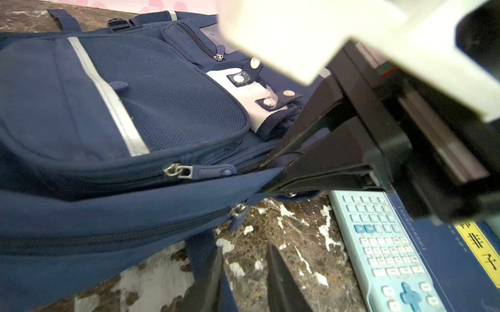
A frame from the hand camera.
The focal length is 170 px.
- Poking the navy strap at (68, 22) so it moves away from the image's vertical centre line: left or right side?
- right
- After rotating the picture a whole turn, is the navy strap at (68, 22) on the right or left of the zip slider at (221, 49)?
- left
